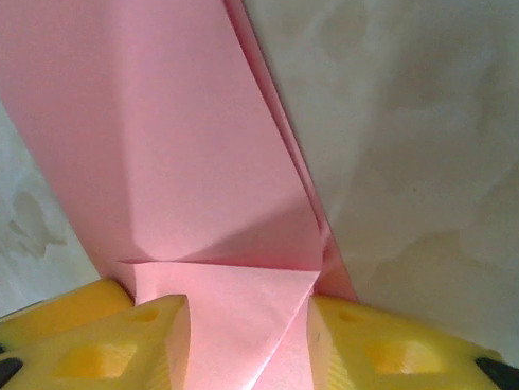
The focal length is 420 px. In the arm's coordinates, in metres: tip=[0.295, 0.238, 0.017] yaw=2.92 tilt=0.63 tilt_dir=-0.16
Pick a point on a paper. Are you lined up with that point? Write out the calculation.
Paper: at (141, 90)
Where the gripper would land, going straight down: (269, 293)
Error right in the image ≈ -0.037 m
Error up in the image ≈ 0.044 m
Image right, in the arm's axes = (cos(yaw), sin(yaw)) = (cos(2.92), sin(2.92)) = (-0.976, 0.220)
Image up, in the arm's axes = (-sin(yaw), cos(yaw)) = (-0.220, -0.976)
Move = error right × image right + error up × image up = -0.037 × (-0.976, 0.220) + 0.044 × (-0.220, -0.976) = (0.026, -0.051) m
New position = tip + move = (0.295, 0.238) + (0.026, -0.051) = (0.321, 0.187) m
Distance to move = √(0.026² + (-0.051)²) = 0.057 m
Lined up (within 0.02 m)? 0.057 ≥ 0.02, so no
